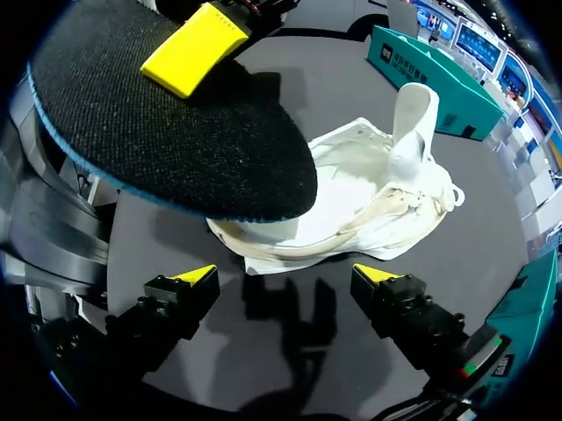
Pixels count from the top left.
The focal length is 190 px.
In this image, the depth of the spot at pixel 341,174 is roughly 171 mm.
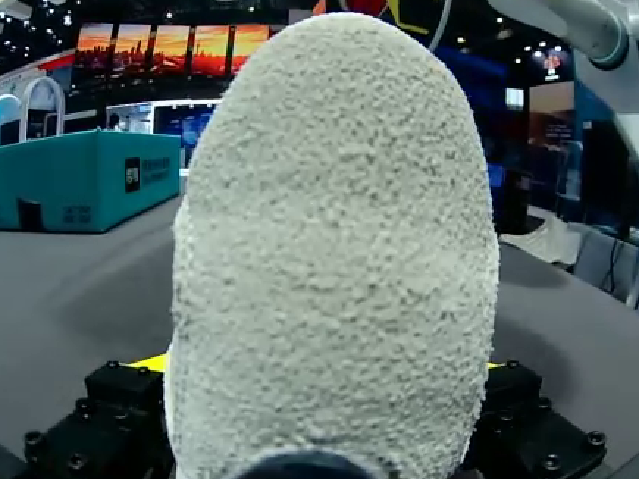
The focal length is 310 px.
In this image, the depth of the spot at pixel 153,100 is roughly 4621 mm.
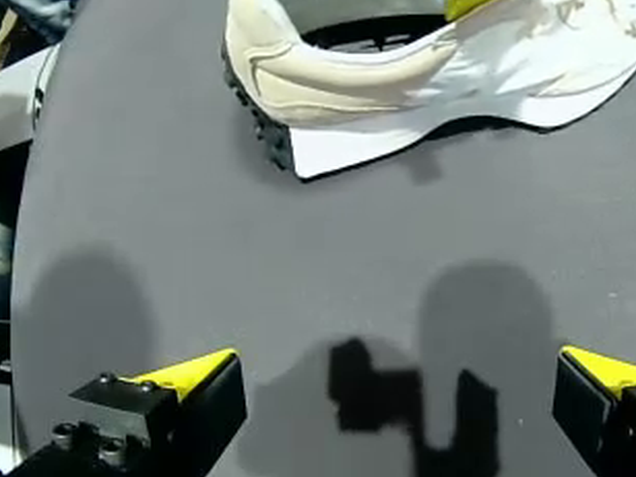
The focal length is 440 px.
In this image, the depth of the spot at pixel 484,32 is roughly 176 mm.
